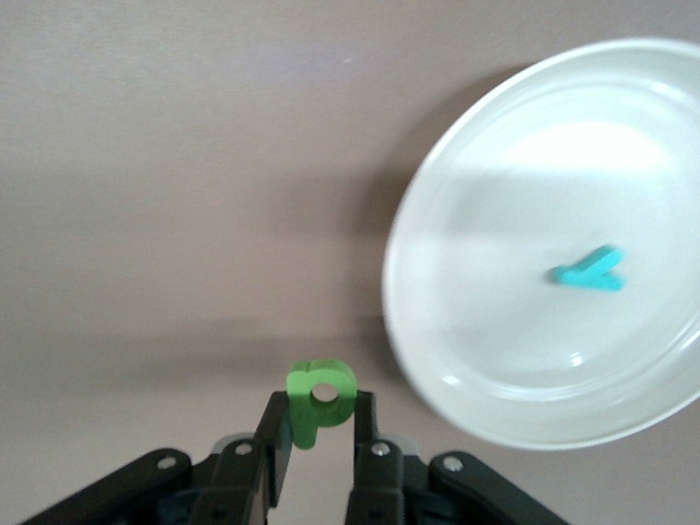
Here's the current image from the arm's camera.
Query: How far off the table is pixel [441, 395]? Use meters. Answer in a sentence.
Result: Relative to the table, the height of pixel [441, 395] is 0.018 metres.
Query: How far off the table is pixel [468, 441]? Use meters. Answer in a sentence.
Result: Measured up from the table, pixel [468, 441] is at 0.000 metres.
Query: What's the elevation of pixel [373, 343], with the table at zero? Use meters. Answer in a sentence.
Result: Pixel [373, 343] is 0.000 metres above the table.
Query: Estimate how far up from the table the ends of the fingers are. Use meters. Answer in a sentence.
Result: The fingertips are 0.066 metres off the table.
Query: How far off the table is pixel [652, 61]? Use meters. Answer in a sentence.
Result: Relative to the table, the height of pixel [652, 61] is 0.021 metres.
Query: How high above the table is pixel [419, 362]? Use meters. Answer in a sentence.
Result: Relative to the table, the height of pixel [419, 362] is 0.018 metres.
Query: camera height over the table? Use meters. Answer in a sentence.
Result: The lens's height over the table is 0.203 metres.
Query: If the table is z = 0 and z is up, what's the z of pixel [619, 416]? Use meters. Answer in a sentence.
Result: Relative to the table, the height of pixel [619, 416] is 0.017 metres.
